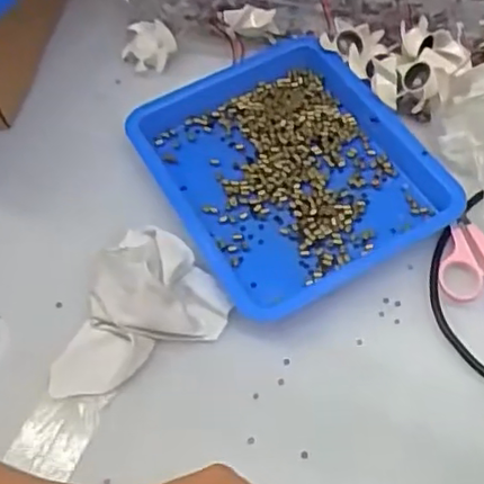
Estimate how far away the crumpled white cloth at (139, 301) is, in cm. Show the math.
Edge pixels: (47, 390), (228, 300)
True size: about 12.8 cm
Apparent size = sqrt((228 - 47)^2 + (390 - 300)^2) = 202 px
Focal length: about 700 px
Depth = focal length * true size / apparent size = 700 * 12.8 / 202 = 44.4 cm
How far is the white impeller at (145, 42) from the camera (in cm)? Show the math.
Edge pixels: (123, 48), (177, 48)
True size: about 4.7 cm
Apparent size = 177 - 123 = 54 px
Depth = focal length * true size / apparent size = 700 * 4.7 / 54 = 60.9 cm
